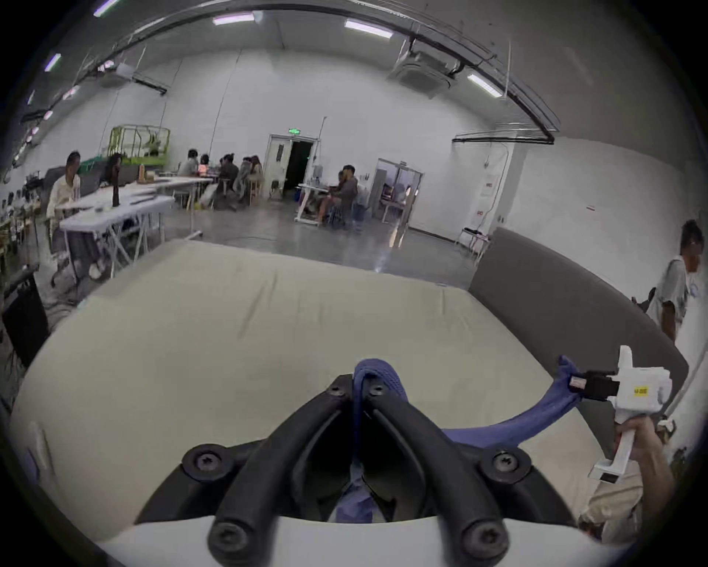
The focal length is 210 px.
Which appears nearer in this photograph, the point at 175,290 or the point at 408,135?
the point at 175,290

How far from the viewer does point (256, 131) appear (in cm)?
481.8

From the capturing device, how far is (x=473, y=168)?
637.2 centimetres

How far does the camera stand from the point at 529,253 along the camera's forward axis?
2.948ft

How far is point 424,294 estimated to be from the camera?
1117mm

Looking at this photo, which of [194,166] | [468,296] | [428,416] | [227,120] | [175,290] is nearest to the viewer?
[428,416]

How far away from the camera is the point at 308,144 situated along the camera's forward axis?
545.5 centimetres

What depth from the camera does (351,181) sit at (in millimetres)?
3704

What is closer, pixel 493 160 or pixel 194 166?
pixel 194 166

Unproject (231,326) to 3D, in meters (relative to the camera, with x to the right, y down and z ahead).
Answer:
(-0.359, 0.123, 0.542)

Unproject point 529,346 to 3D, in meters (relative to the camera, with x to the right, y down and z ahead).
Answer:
(0.915, 0.326, 0.816)

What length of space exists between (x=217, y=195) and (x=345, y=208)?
8.850ft

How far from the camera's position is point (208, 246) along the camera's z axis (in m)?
0.95

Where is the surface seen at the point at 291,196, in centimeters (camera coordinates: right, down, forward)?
(-209.6, -291.5, 644.0)

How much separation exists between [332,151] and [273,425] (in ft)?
22.50

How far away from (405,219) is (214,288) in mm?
7212

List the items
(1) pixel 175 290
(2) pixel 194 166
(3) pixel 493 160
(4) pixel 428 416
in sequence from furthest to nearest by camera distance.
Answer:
(3) pixel 493 160
(2) pixel 194 166
(1) pixel 175 290
(4) pixel 428 416

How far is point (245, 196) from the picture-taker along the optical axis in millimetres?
4045

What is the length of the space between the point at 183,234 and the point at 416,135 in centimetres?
703.9

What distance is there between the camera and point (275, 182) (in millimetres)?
5686

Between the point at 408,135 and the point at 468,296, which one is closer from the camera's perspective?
the point at 468,296

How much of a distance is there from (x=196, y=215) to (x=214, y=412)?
4.09 metres

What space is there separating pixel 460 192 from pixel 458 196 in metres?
0.17
